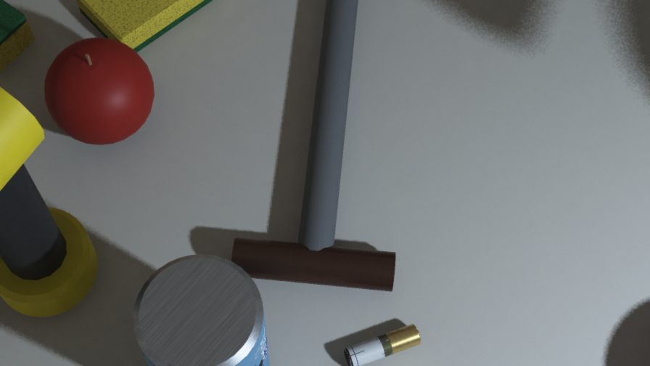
the point at (12, 88) vs the battery at (382, 346), which is further away
Reply in plain English.
Comparing the battery at (382, 346) and the point at (12, 88), the more distant object is the point at (12, 88).
the point at (200, 338) vs the hammer at (323, 184), which is further away
Reply in plain English.
Comparing the hammer at (323, 184) and the point at (200, 338), the more distant object is the hammer at (323, 184).
distance camera the point at (292, 282)
Give it in m. Reply in plain English.
From the lens, the point at (292, 282) is about 0.680 meters away.
So how far away from us is the point at (479, 189) in this picture? Give it in m. Reply in plain English.
The depth of the point at (479, 189) is 0.715 meters.
